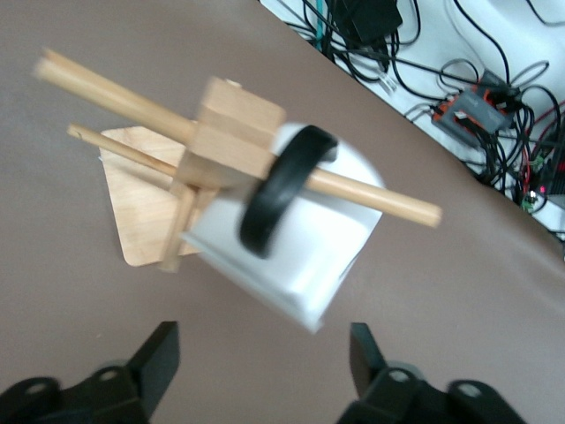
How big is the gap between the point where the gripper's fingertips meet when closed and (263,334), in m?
0.32

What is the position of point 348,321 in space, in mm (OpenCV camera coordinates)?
(94, 158, 510)

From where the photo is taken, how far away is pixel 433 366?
1.856 feet

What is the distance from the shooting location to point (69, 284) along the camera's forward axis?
387mm

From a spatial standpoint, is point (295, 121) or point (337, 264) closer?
point (337, 264)

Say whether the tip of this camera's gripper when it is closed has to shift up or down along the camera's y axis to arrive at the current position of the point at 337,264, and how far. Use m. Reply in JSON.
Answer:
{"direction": "up", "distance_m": 0.040}

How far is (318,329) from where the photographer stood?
1.618 feet

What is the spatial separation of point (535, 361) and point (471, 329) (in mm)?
179

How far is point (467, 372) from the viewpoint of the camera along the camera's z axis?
1.941 feet

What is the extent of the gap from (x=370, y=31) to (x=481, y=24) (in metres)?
0.24

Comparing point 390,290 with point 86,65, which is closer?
point 86,65

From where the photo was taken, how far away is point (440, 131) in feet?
1.86

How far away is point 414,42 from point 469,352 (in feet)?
1.75

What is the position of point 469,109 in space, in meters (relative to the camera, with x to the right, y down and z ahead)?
(0.289, -0.166, 0.533)

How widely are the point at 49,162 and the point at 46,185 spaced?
0.088 ft

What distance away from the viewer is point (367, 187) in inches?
5.38

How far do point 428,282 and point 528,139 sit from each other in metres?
0.32

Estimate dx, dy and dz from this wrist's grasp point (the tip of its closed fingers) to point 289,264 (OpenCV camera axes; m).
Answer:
(0.012, -0.041, -0.014)

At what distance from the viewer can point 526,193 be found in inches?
24.43

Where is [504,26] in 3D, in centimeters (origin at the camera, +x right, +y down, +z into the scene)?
(38.9, -33.7, 60.3)

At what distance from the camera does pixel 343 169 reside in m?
0.15

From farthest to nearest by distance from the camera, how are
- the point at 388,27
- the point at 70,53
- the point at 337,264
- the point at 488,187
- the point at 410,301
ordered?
the point at 488,187
the point at 410,301
the point at 388,27
the point at 70,53
the point at 337,264

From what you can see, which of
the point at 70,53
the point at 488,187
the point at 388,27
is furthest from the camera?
the point at 488,187

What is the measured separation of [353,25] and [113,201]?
15.86 inches

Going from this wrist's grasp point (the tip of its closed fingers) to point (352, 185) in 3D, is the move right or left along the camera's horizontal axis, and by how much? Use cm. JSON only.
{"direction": "right", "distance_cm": 3.7}

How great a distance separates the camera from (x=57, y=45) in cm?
37.8

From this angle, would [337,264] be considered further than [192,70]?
No
